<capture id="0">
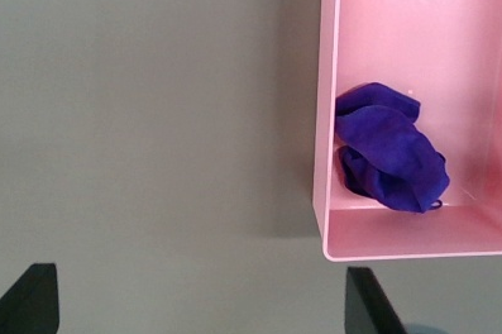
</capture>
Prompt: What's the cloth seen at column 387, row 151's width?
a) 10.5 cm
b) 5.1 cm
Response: a

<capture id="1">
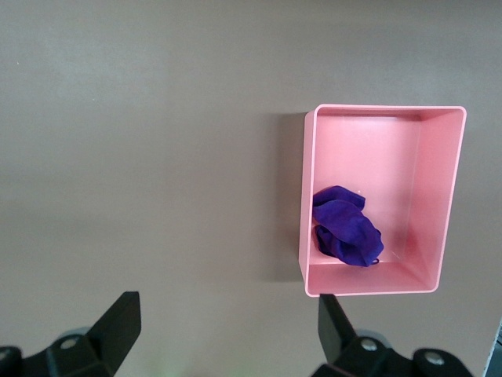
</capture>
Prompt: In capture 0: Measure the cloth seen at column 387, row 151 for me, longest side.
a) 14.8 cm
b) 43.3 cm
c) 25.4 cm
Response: a

